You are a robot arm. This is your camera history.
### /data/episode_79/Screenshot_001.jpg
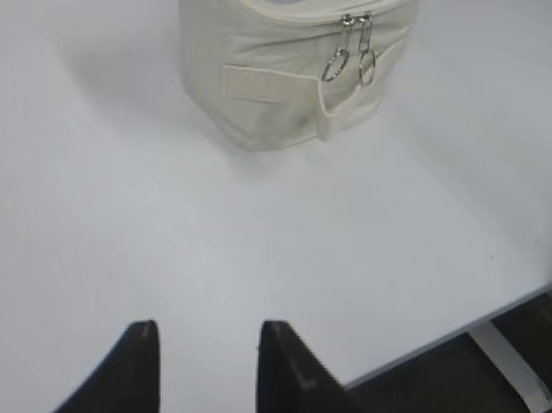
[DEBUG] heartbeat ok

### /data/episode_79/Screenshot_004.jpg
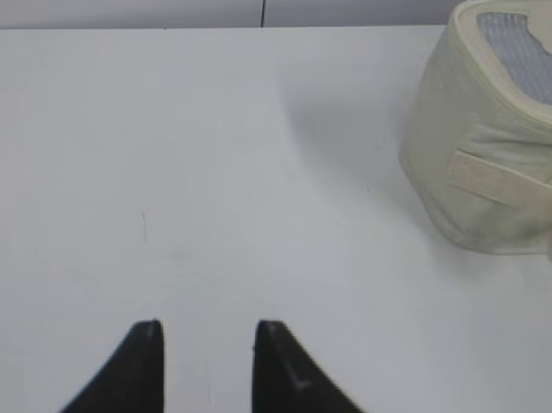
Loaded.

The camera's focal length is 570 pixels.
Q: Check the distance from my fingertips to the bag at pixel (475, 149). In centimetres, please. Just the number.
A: 37.5
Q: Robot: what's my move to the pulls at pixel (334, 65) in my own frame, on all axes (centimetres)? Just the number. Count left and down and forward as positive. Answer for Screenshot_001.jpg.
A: (-10.5, -1.3, 36.3)
